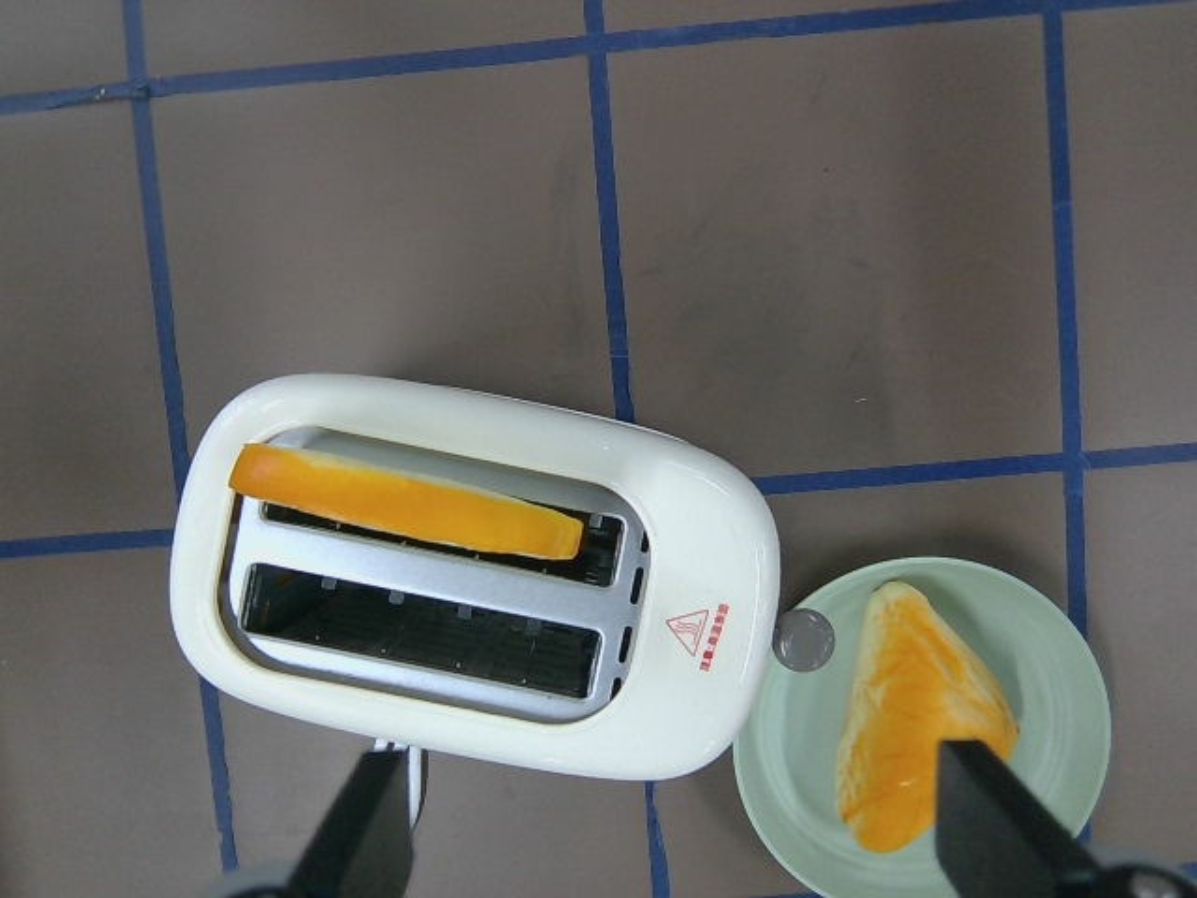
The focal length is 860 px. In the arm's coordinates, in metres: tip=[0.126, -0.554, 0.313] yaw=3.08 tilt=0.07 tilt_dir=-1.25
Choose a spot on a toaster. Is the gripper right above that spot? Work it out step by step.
Toaster: at (612, 659)
Going straight down, the gripper lands at: (648, 598)
Gap right in the picture ≈ -0.014 m
Gap up in the picture ≈ -0.024 m
Picture right, in the arm's axes = (cos(yaw), sin(yaw)) = (cos(3.08), sin(3.08)) = (-0.998, 0.062)
Picture up, in the arm's axes = (-sin(yaw), cos(yaw)) = (-0.062, -0.998)
Move = gap right × picture right + gap up × picture up = -0.014 × (-0.998, 0.062) + (-0.024) × (-0.062, -0.998) = (0.015, 0.023) m
Goal = tip + move = (0.126, -0.554) + (0.015, 0.023) = (0.141, -0.531) m
Distance to move = √(0.015² + 0.023²) = 0.027 m
Lined up (within 0.02 m)? 0.027 ≥ 0.02, so no
